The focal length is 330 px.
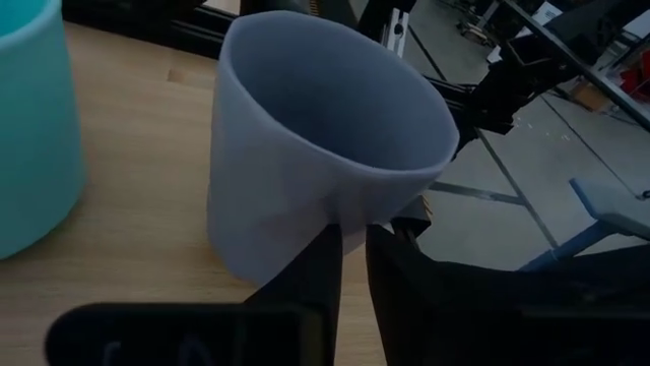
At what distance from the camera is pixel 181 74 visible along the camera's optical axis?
0.984 ft

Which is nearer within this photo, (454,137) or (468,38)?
(454,137)

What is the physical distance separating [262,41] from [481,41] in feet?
14.700

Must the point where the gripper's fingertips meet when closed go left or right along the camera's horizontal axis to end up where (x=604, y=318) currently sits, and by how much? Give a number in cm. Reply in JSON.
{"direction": "right", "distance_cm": 2.0}

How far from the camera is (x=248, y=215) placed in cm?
12.2

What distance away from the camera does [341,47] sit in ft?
0.483

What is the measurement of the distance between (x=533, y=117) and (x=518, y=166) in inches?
43.46

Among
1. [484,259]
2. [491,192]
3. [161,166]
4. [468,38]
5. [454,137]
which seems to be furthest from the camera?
[468,38]

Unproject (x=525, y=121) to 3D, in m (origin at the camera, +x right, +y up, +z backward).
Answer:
(1.755, 0.569, -2.889)

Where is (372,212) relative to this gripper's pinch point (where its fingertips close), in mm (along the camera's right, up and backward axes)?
(5, 10, 1)

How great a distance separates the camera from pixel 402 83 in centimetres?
14.6

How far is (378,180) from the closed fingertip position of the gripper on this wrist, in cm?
2.6

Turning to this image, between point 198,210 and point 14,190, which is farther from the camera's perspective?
point 198,210

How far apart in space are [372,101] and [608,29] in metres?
0.362

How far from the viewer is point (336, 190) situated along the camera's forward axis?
10.0cm

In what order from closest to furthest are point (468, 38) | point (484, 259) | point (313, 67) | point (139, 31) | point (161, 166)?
1. point (313, 67)
2. point (161, 166)
3. point (139, 31)
4. point (484, 259)
5. point (468, 38)

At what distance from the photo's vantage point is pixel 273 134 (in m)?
0.092

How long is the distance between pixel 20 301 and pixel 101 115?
10.9 centimetres

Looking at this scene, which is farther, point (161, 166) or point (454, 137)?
point (161, 166)

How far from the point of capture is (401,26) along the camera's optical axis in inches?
13.25

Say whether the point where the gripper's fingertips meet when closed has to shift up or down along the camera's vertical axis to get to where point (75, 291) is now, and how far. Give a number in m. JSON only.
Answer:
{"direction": "down", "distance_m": 0.023}

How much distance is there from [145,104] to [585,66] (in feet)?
1.447

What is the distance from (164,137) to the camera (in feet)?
0.642

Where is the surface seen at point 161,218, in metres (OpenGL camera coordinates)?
(-0.082, -0.016, -0.163)

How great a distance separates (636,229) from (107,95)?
0.774 meters

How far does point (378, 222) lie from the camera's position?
116 millimetres

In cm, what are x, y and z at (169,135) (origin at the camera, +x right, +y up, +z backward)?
(-9.6, 3.0, -19.9)
